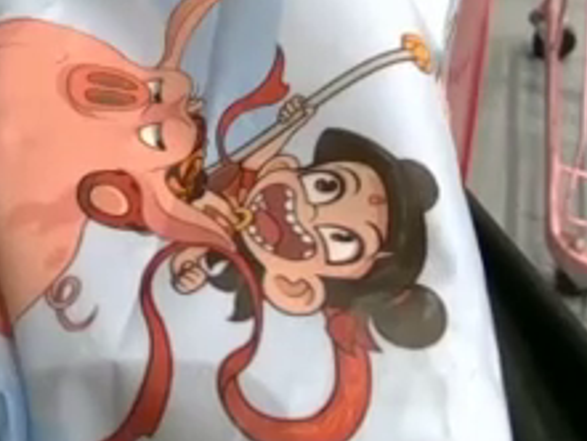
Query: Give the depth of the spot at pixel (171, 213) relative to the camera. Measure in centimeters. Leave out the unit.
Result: 10.6
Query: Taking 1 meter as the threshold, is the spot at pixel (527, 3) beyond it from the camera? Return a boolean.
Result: true
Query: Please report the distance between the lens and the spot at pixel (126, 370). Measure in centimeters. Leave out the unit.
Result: 9.6
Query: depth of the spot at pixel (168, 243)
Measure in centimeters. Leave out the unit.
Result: 10.5
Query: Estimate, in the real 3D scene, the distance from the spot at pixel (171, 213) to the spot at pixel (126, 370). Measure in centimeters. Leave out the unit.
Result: 2.1
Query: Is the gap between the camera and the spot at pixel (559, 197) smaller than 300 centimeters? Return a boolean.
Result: true
